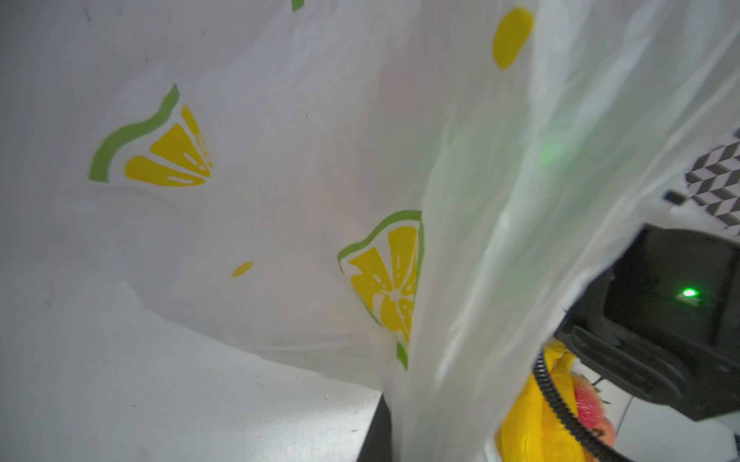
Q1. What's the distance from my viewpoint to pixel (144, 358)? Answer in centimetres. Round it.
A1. 21 centimetres.

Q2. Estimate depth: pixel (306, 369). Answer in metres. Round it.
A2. 0.25 metres.

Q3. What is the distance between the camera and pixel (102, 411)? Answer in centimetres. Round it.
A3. 19 centimetres.

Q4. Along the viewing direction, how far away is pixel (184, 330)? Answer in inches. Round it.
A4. 9 inches.

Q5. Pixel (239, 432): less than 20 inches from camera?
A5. Yes.

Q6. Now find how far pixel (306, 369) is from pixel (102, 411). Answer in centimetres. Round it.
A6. 15 centimetres.

